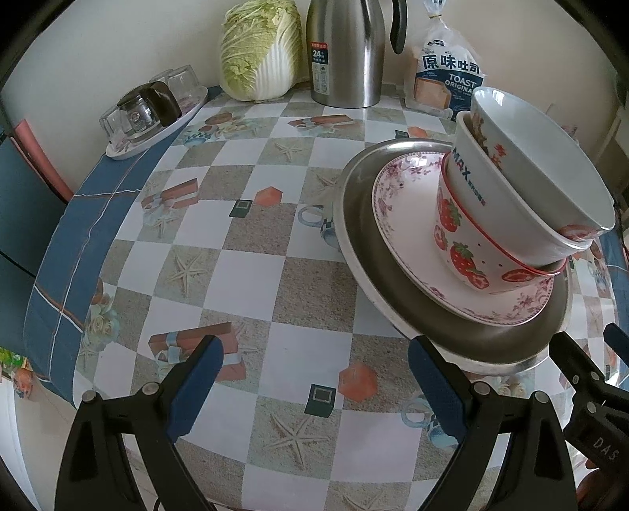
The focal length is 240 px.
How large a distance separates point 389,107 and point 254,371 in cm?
43.0

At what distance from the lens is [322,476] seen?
4.98 inches

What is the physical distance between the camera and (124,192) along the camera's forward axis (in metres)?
0.294

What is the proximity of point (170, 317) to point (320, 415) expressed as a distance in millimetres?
160

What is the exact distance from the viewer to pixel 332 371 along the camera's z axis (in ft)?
0.557

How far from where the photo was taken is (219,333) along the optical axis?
18.8cm

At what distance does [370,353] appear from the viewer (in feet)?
0.573

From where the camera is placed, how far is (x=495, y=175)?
0.275ft

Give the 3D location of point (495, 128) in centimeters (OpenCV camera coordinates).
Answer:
(7.9, -5.8, 7.3)

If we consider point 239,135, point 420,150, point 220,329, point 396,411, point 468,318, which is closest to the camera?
point 468,318

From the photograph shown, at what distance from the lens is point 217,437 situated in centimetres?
14.3

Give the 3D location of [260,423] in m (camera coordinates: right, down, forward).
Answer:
(-0.042, 0.128, 0.151)

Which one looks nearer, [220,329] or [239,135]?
[220,329]

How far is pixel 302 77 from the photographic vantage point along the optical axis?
14.63 inches

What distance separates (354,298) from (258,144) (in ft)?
0.810

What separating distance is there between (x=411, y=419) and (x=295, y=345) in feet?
0.366

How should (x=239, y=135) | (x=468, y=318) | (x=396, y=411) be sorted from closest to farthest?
(x=468, y=318) → (x=396, y=411) → (x=239, y=135)

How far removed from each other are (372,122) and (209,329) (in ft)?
1.139

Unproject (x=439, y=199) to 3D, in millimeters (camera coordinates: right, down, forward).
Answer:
(81, -37, 140)

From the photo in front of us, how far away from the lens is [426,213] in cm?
20.4

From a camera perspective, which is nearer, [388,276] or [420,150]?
[388,276]

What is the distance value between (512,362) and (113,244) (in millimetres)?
425

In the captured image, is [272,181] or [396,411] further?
[272,181]
